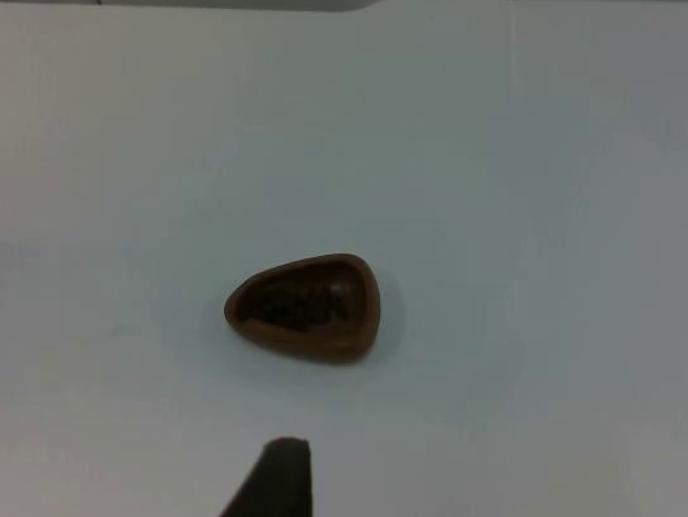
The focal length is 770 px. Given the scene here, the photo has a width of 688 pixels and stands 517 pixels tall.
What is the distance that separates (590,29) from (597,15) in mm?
25

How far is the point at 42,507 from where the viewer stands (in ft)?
1.339

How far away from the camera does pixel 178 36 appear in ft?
2.318

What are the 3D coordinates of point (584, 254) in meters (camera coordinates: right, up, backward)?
(0.161, 0.003, -0.521)

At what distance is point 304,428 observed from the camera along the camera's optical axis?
436mm

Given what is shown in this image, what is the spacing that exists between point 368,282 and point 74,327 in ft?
0.612

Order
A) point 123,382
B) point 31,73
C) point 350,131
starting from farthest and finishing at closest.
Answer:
1. point 31,73
2. point 350,131
3. point 123,382

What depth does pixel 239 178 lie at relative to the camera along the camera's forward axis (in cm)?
57.8

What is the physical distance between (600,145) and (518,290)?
0.165 m

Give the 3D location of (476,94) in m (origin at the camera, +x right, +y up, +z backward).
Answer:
(0.108, 0.134, -0.641)

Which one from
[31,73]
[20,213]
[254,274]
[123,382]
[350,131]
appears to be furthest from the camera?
[31,73]

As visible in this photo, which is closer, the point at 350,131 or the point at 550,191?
the point at 550,191

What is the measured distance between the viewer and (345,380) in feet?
1.499

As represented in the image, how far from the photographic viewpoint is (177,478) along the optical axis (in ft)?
1.369

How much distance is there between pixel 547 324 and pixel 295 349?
15.8cm

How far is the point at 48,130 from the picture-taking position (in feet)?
2.032

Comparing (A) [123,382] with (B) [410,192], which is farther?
(B) [410,192]

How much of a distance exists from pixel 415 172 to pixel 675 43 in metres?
0.283

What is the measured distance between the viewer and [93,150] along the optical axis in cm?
60.2

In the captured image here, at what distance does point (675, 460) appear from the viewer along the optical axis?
41.9 cm

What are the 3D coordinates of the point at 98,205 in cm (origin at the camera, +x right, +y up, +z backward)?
(-17.6, 3.8, -56.1)

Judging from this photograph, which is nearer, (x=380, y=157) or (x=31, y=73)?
(x=380, y=157)

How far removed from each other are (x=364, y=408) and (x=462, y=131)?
0.262m
